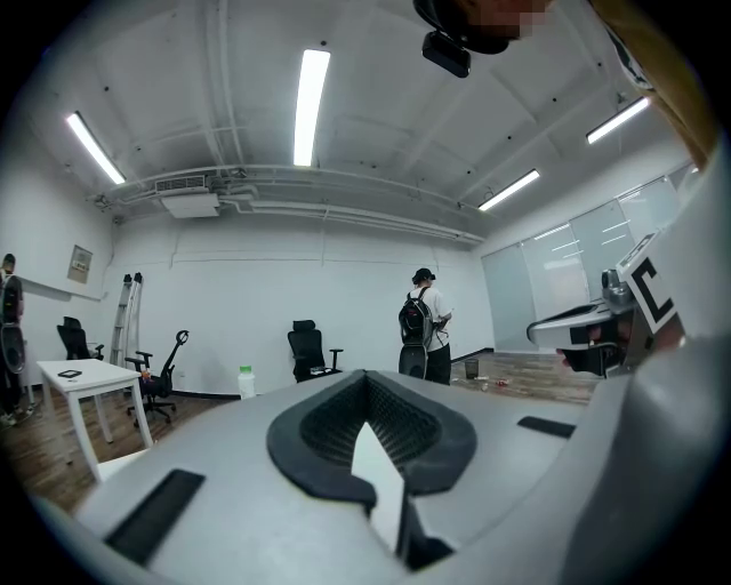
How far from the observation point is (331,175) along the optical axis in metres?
2.633

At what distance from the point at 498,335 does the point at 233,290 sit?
5578mm

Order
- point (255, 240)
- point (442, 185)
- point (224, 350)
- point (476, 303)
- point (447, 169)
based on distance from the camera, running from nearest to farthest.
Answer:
point (224, 350) < point (255, 240) < point (447, 169) < point (442, 185) < point (476, 303)

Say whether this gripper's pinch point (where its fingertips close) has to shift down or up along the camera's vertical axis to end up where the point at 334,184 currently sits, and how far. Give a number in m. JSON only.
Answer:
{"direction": "up", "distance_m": 1.782}

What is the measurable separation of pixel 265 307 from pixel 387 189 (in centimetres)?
299.9

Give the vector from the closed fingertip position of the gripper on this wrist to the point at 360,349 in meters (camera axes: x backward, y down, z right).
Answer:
(-2.580, 0.881, -0.090)

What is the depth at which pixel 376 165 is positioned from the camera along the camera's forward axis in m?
2.768

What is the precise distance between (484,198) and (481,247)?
4.256ft

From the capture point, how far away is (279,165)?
167.2cm

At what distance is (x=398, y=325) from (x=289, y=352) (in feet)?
6.058

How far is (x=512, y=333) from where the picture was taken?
328.4cm

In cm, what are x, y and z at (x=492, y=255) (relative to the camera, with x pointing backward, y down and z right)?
(-380.4, -92.1, 327.6)

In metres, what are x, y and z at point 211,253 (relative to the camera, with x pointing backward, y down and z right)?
(-2.138, -0.595, -2.398)

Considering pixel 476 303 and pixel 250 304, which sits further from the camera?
pixel 476 303

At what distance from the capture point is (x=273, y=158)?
2.084 metres

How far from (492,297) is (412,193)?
3219mm

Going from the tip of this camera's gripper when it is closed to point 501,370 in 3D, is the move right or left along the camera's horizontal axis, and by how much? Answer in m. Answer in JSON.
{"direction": "right", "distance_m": 2.347}

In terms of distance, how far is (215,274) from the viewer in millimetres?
2112

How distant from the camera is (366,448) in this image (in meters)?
0.355

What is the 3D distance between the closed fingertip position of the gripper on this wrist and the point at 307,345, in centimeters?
237.6

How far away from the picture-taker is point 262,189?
232.3 cm

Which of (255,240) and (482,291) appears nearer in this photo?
(255,240)

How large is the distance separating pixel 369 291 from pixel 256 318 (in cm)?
183.0

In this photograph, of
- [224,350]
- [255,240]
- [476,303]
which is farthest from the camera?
[476,303]

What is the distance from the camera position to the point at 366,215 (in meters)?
2.676

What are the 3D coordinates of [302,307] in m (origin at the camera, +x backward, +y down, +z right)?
(-2.504, 0.254, -0.954)

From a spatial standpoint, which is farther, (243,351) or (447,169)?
(447,169)
